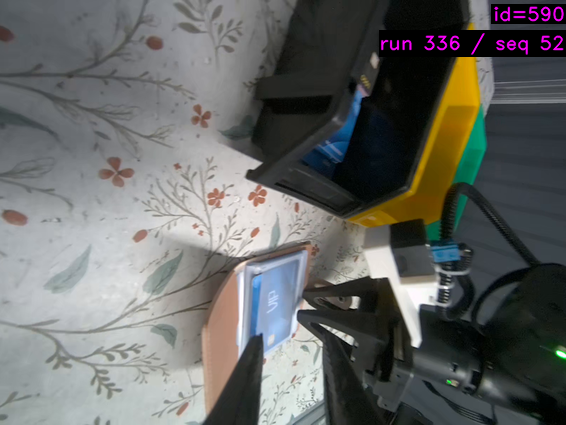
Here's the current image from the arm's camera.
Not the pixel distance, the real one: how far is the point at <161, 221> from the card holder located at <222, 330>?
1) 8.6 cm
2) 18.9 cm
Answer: 1) 8.6 cm
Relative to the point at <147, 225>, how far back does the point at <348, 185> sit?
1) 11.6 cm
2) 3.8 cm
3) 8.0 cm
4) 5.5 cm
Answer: 3) 8.0 cm
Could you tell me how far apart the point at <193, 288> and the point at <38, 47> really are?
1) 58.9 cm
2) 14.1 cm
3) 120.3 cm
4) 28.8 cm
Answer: 2) 14.1 cm
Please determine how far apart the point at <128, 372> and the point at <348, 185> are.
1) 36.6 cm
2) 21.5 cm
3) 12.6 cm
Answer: 2) 21.5 cm
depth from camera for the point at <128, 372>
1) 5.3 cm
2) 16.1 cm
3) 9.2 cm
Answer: 2) 16.1 cm
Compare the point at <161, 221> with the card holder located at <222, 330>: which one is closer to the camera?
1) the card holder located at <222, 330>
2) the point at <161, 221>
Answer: 2) the point at <161, 221>
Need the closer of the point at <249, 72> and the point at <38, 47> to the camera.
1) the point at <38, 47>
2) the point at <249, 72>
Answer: 1) the point at <38, 47>
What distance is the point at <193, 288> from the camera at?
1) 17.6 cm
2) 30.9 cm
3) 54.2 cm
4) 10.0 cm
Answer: 1) 17.6 cm
